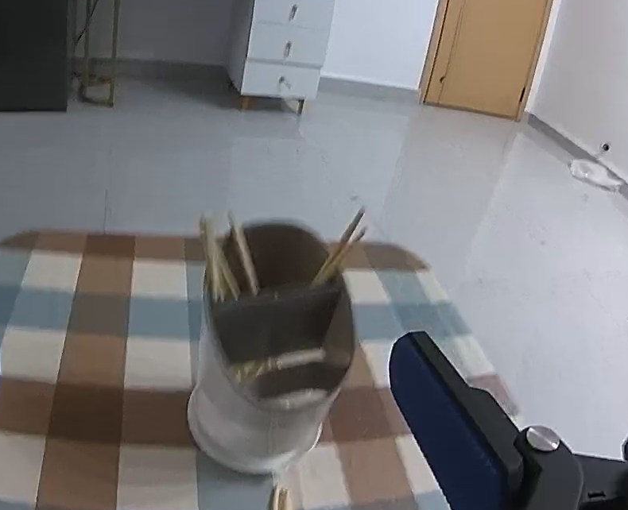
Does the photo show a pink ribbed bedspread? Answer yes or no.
no
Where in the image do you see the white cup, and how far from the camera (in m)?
(264,387), 0.3 m
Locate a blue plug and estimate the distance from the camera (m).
I don't see any blue plug in this image.
